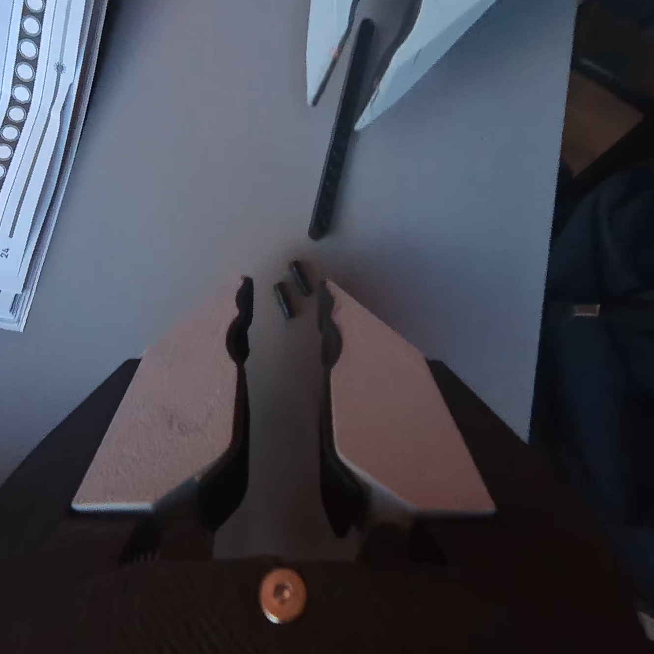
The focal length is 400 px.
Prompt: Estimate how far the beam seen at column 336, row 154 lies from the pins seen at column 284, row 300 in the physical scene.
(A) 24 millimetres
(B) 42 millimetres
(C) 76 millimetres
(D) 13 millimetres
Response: (C) 76 millimetres

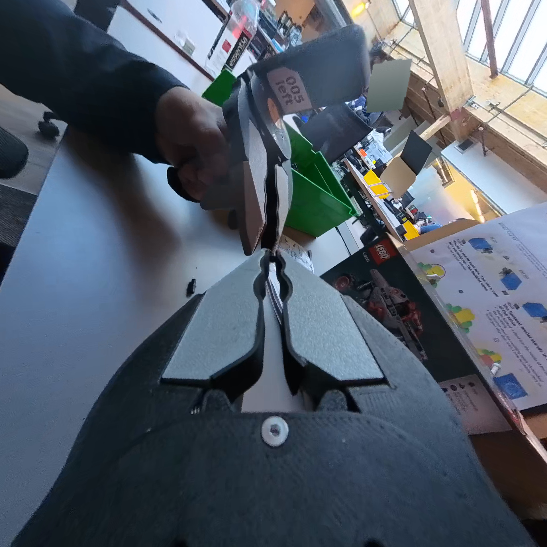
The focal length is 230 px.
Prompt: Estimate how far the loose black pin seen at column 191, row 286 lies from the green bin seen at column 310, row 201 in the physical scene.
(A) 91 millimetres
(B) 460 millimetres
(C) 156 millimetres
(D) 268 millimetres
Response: (D) 268 millimetres

